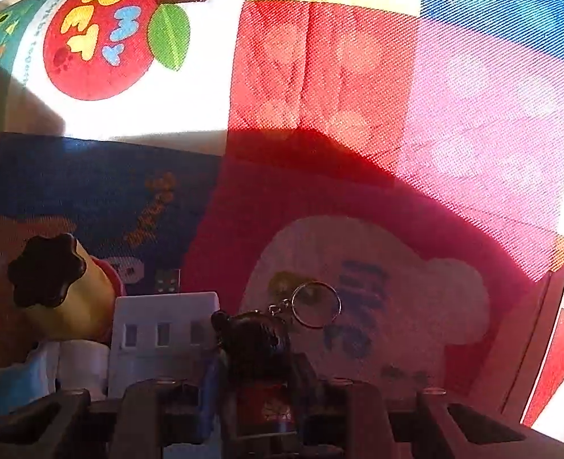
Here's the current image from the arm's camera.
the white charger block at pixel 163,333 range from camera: 6.9 inches
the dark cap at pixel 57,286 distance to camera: 6.3 inches
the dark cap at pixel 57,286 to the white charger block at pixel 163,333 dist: 2.0 inches
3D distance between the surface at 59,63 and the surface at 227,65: 5.4 inches
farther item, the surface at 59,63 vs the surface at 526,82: The surface at 59,63
